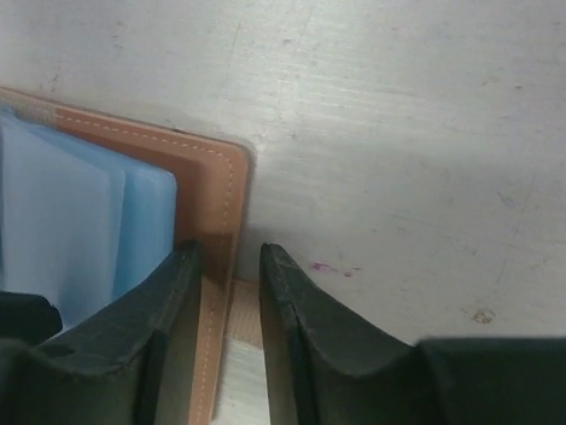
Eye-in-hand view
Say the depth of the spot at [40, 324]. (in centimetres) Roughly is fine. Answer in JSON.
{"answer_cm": 15}
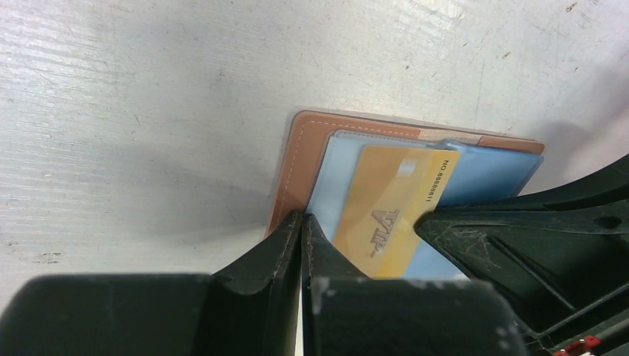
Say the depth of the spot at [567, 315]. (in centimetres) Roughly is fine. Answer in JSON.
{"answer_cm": 15}
